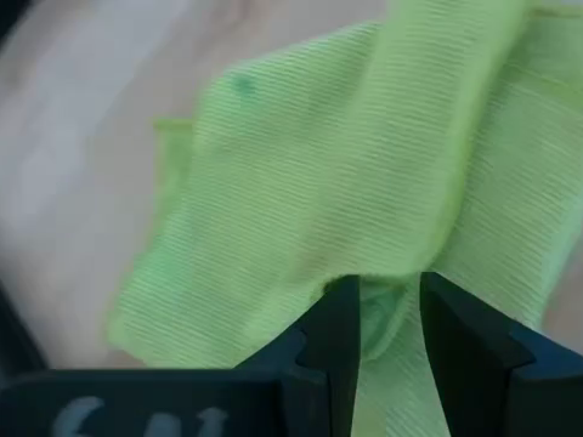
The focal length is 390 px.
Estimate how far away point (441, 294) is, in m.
0.09
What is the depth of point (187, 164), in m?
0.17
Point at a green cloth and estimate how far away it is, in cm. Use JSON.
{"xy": [386, 155], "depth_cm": 14.0}
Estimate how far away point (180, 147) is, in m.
0.18
